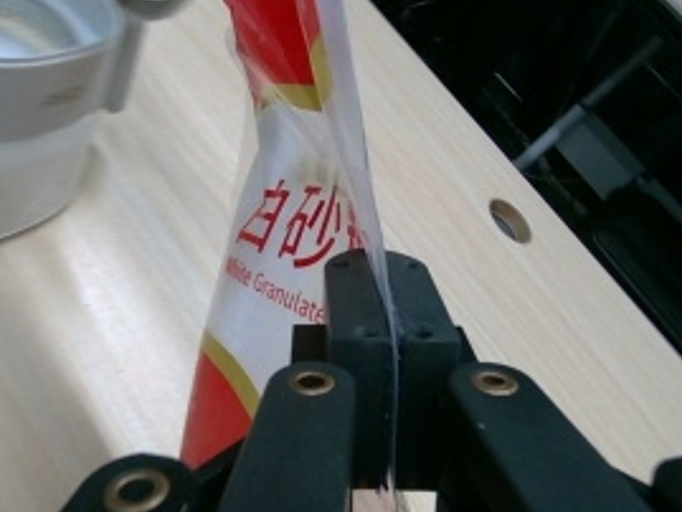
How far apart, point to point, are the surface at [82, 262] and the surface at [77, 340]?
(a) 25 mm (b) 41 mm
(b)

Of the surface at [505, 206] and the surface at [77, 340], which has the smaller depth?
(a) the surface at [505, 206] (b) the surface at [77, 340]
(b)

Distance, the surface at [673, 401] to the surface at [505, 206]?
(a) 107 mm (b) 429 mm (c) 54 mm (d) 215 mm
(d)

